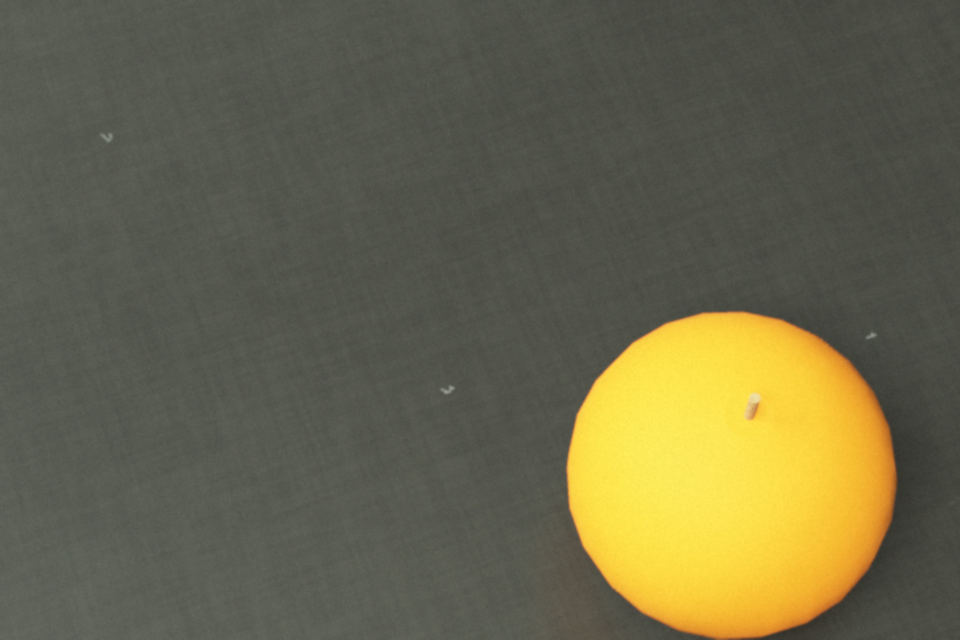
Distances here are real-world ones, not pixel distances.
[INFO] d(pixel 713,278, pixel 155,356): 15.3 cm.
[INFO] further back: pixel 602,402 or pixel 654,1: Pixel 654,1.
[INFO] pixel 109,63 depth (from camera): 62.1 cm.
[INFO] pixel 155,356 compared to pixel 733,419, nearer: Pixel 733,419.
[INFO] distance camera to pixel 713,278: 59.4 cm.
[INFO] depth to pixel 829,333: 58.7 cm.
